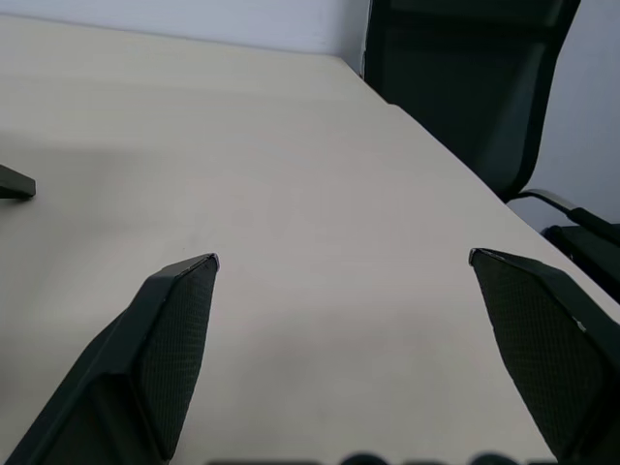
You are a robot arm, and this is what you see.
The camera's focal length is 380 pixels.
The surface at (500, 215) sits 0.308 m from the camera.
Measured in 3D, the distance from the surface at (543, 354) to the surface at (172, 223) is 0.202 m.
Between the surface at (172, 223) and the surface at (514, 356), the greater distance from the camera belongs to the surface at (172, 223).
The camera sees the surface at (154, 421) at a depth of 0.065 m.
